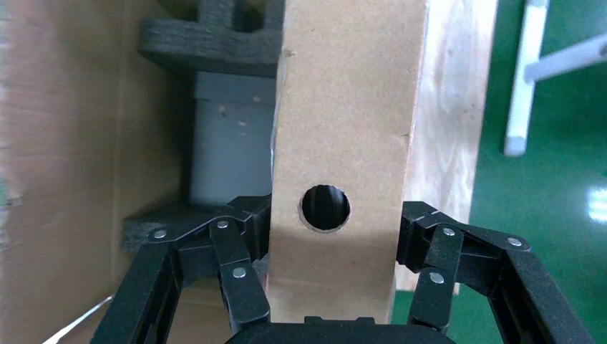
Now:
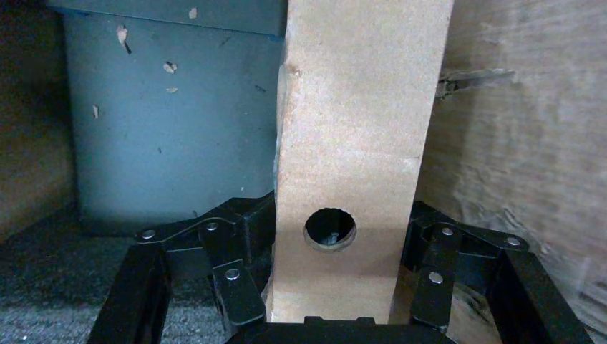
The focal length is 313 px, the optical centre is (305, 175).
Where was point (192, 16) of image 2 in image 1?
[254, 99]
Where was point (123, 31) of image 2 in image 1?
[222, 106]
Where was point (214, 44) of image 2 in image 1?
[264, 112]
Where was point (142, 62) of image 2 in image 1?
[229, 121]
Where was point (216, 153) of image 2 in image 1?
[262, 167]
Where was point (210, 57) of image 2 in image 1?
[262, 118]
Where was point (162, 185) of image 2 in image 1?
[232, 184]
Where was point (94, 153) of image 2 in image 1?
[200, 166]
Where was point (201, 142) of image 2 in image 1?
[255, 161]
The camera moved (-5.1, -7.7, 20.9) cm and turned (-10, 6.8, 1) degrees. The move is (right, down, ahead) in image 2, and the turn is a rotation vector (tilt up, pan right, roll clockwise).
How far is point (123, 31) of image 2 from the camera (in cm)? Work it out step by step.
In image 1: (222, 106)
Lens distortion: small
Corrected for the turn = (222, 106) rotated by (10, -6.8, -1) degrees = (173, 43)
Shift in x = 173 - 123 = 50 px
Pixels from centre = 173 - 305 = -132 px
Depth = (focal length * move right - pixels from centre * move ahead) / shift = (313 * (-5.1) - (-132) * 20.9) / 50 = (-1596.3 - (-2758.8)) / 50 = 1162.5 / 50 = 23.2 cm
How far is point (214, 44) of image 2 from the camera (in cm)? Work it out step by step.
In image 1: (264, 112)
Lens distortion: small
Corrected for the turn = (264, 112) rotated by (10, -6.8, -1) degrees = (220, 51)
Shift in y = 51 - 44 = 7 px, too small to triangulate
Estimated depth ~ 23.7 cm
